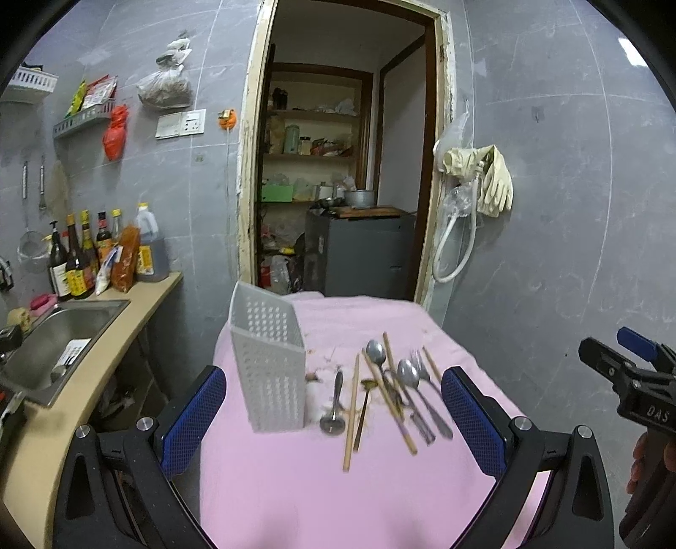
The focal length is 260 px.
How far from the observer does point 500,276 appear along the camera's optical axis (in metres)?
0.761

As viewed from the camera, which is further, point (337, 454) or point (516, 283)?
point (516, 283)

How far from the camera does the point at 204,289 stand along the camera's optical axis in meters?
0.831

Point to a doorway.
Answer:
(338, 190)

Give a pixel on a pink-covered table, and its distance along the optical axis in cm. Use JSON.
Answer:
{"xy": [296, 486], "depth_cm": 23.1}

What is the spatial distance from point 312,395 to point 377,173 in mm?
1850

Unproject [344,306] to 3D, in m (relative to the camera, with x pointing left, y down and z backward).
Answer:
(-0.026, 0.030, -0.615)

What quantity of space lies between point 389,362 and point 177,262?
74.4 cm

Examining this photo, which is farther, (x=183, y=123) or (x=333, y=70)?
(x=333, y=70)

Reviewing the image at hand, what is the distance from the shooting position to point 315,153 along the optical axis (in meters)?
1.869

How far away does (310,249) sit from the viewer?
156.9cm

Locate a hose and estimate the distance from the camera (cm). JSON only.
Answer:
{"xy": [472, 229], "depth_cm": 80.4}

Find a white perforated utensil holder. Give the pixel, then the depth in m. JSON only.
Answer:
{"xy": [271, 363], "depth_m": 0.251}

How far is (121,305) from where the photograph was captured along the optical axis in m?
0.526

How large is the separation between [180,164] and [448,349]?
908 mm

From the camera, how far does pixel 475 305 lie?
90.0 centimetres

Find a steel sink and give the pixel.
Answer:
[55, 342]

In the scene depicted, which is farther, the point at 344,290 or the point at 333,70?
the point at 333,70

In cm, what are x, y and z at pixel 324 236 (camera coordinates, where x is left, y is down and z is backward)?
(4.5, -28.9, -128.3)

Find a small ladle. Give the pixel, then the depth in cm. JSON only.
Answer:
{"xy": [334, 406], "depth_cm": 35.3}

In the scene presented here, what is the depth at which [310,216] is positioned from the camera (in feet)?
5.015

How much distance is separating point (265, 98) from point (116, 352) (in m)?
1.706

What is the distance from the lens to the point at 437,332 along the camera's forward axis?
559 mm
